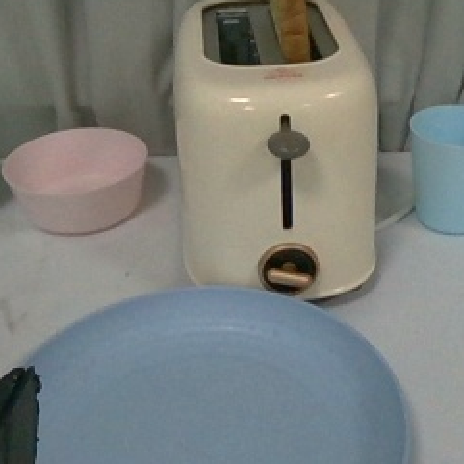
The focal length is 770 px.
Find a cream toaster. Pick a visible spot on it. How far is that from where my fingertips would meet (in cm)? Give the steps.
Where the fingertips would meet: pixel (319, 372), depth ≈ 10.0 cm
Cream toaster: pixel (278, 133), depth ≈ 44.5 cm
Forward = object depth - fingertip depth = 44.5 - 10.0 = 34.5 cm
Right of the fingertips ≈ 0.3 cm
Down from the fingertips ≈ -6.1 cm
Distance = √(forward² + right² + down²) = √(34.5² + 0.3² + (-6.1)²) = 35.0 cm
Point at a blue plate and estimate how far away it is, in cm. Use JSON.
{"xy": [222, 455], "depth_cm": 41.1}
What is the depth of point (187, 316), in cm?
49.8
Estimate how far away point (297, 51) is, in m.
0.51
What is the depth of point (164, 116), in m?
0.69
